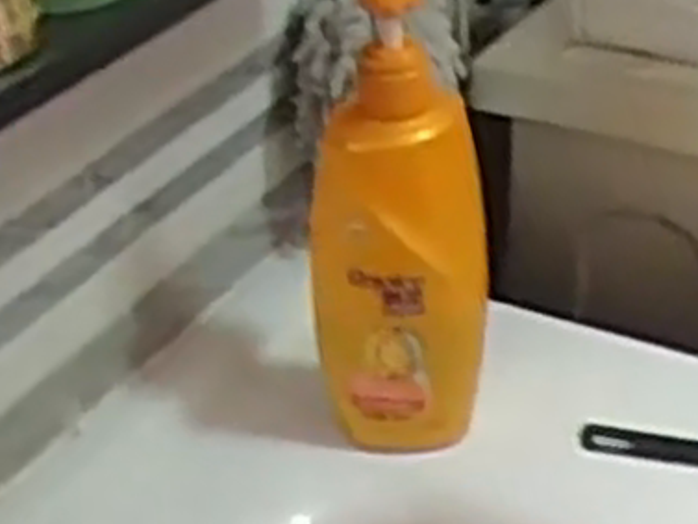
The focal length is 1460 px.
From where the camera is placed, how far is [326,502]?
768mm

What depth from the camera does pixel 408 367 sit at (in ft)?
2.470

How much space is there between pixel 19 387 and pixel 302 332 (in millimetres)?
203

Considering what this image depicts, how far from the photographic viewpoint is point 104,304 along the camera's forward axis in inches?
29.94

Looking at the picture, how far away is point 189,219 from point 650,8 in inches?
12.03

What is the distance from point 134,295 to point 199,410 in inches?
2.97

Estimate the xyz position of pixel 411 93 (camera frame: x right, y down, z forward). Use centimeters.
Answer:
(2.9, -7.8, 68.4)

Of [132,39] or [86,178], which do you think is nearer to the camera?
[132,39]

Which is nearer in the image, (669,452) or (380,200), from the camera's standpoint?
(380,200)

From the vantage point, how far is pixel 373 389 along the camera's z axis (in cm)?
76.2

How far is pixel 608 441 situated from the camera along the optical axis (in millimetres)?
789

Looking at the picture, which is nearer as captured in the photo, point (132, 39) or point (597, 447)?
point (132, 39)

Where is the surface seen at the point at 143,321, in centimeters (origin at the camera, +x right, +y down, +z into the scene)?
(-11.2, 3.2, 79.4)

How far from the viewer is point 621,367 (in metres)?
0.827

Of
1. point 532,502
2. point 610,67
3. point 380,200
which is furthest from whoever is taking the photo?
point 610,67

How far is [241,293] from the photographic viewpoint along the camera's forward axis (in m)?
0.853

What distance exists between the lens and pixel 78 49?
21.73 inches

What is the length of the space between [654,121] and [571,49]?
0.262 ft

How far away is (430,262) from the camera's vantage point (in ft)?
2.363

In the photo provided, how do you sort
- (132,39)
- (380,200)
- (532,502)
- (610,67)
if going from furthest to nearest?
1. (610,67)
2. (532,502)
3. (380,200)
4. (132,39)

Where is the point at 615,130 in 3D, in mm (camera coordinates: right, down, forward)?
(160, -79, 886)

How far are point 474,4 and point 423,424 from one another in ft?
1.198

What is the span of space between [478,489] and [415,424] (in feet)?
0.159
